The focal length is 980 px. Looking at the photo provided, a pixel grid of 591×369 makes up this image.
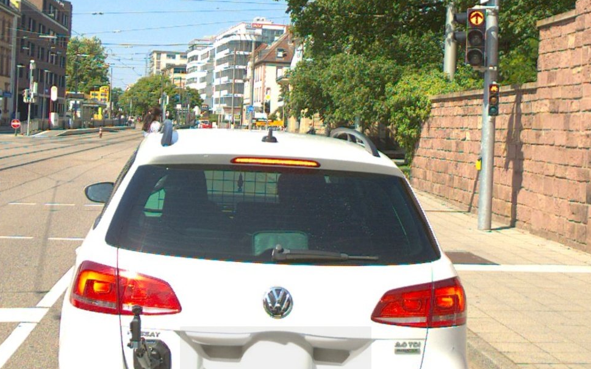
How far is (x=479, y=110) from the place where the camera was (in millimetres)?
17772

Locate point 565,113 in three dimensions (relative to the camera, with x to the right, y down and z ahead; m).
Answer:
(3.61, -0.92, 13.42)

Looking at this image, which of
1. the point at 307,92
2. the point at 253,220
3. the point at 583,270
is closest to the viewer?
the point at 253,220

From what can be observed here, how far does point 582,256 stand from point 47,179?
1479cm

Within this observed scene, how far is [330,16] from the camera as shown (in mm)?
28153

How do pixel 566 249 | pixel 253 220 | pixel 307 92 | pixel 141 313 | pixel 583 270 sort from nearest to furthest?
pixel 141 313, pixel 253 220, pixel 583 270, pixel 566 249, pixel 307 92

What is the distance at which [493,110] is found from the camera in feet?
47.8

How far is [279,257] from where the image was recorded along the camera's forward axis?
142 inches

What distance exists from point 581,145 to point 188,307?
389 inches

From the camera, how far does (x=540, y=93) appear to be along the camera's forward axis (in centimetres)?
1449

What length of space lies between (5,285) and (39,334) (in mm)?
1865

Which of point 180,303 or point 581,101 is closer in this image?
point 180,303

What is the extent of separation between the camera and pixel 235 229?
3.75 meters

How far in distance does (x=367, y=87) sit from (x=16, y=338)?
33135 millimetres

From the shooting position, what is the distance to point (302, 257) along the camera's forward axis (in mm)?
3648

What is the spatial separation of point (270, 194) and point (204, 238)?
1.10 ft

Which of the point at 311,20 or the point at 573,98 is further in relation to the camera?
the point at 311,20

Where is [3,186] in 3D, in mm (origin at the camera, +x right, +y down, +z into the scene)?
(-6242, 44, 20798)

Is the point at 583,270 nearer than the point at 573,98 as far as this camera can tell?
Yes

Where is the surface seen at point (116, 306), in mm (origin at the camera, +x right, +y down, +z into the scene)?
(-670, 435, 3679)

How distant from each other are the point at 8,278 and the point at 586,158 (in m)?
7.33

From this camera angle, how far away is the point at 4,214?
14592 millimetres

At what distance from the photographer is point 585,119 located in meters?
12.7
